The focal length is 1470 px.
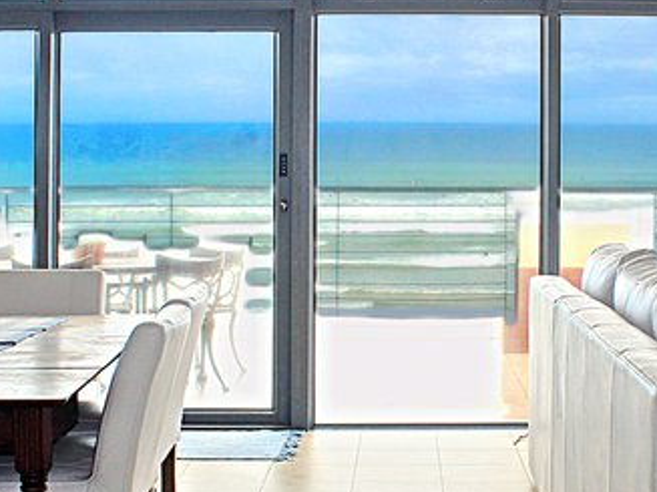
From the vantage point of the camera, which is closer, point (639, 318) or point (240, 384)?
point (639, 318)

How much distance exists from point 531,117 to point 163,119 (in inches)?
68.2

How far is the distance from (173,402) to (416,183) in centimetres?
310

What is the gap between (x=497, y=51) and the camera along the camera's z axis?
22.7ft

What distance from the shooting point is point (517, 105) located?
22.7ft

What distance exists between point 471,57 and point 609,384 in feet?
13.0

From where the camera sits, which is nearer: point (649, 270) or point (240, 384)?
point (649, 270)

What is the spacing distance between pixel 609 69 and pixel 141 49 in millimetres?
2206

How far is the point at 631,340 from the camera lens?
3311 millimetres

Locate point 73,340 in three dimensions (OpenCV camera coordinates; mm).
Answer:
(-726, 272, 4252)

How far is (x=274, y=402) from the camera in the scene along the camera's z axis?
698 cm

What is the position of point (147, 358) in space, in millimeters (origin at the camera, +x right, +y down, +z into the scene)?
(-415, 261, 3414)

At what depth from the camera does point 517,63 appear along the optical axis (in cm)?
691

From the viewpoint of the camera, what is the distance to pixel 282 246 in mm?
6965

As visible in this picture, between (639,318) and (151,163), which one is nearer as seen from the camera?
(639,318)

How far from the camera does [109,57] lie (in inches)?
278

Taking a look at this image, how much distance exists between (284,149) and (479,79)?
977 mm

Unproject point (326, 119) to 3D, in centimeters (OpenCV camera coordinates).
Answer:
(-1, -59, 697)

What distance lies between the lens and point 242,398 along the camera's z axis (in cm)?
700

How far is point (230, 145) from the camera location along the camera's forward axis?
702 cm

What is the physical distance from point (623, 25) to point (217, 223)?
6.99ft
